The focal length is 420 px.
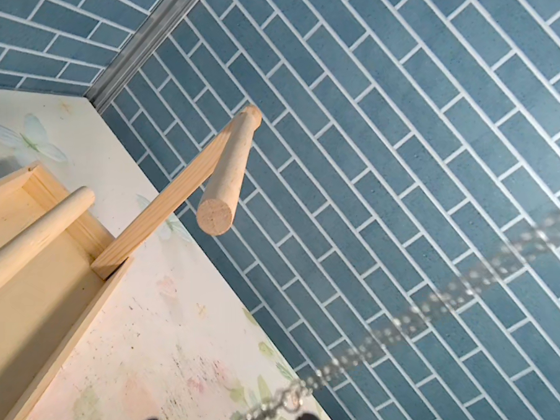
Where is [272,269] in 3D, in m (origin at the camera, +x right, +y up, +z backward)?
(-0.018, -0.100, -0.764)

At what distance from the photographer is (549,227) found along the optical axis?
67.2cm

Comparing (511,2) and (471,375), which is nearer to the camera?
(511,2)

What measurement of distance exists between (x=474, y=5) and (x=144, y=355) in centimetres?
63.0

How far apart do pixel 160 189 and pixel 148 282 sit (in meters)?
0.277

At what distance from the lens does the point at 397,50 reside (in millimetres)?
658

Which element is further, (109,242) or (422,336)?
(422,336)

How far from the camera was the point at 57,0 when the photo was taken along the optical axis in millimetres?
495

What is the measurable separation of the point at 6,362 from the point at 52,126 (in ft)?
1.120

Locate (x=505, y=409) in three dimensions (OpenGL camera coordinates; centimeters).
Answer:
(35.6, -29.7, -74.0)

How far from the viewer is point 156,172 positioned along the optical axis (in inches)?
30.17

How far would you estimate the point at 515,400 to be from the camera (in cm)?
73.4

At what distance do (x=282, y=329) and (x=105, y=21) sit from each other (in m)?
0.579

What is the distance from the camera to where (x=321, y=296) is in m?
0.758

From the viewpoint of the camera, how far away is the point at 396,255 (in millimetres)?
721

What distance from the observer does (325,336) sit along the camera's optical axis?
0.771 m

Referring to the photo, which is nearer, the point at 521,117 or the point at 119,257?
the point at 119,257
